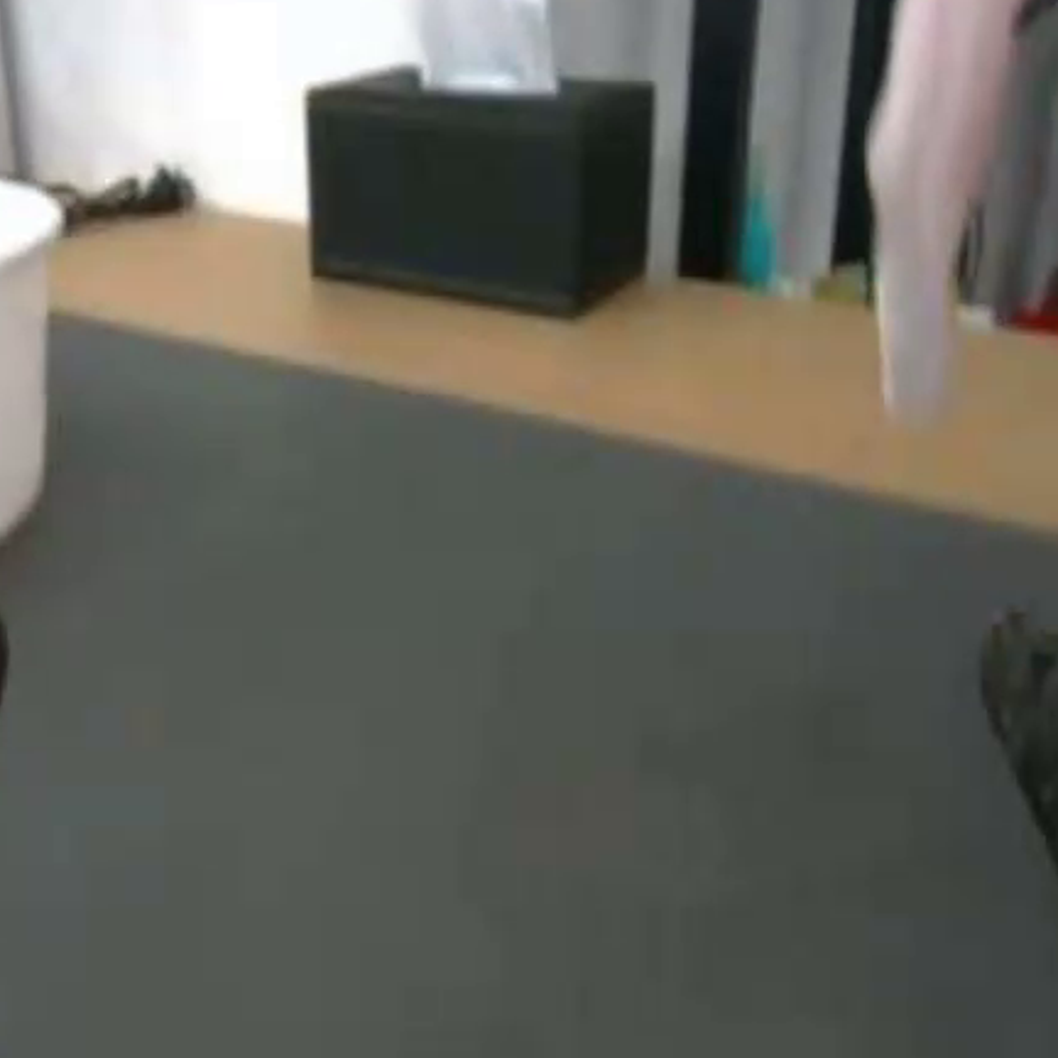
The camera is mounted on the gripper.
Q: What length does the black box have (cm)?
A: roughly 22.3cm
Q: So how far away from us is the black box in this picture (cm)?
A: roughly 73.0cm
